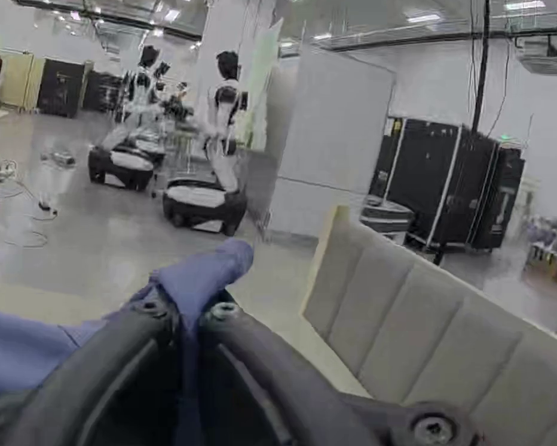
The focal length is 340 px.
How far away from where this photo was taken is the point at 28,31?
517.0 centimetres

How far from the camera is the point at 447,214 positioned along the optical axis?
147.01 inches

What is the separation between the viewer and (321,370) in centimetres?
86.7

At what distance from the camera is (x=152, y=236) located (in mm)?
2436

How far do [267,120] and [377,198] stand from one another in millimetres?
1780

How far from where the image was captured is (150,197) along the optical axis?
327.2 centimetres

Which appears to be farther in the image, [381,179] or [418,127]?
[381,179]

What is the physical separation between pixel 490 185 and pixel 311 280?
3.971 metres

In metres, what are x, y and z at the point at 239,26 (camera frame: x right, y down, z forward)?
(-0.558, -3.314, 5.092)

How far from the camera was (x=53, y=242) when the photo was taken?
5.981ft

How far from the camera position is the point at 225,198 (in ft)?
9.278

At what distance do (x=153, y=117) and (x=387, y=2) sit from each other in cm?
685.2

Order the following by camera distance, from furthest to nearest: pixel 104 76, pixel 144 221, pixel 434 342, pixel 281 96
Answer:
pixel 104 76
pixel 281 96
pixel 144 221
pixel 434 342

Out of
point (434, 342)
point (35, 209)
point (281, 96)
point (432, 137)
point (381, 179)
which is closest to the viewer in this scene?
point (434, 342)

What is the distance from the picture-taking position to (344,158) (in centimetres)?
314.2

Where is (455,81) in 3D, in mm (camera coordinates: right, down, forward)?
(3722, -2547, 6026)

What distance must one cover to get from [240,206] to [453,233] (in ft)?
9.251

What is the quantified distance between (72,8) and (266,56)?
5731 millimetres

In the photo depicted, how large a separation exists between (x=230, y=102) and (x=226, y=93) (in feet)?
0.277

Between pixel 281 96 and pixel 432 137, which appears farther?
pixel 432 137

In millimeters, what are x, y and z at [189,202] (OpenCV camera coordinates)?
(-712, -154, 2671)

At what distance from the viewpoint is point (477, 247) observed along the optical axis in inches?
169.07

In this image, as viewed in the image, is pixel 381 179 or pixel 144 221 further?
pixel 381 179
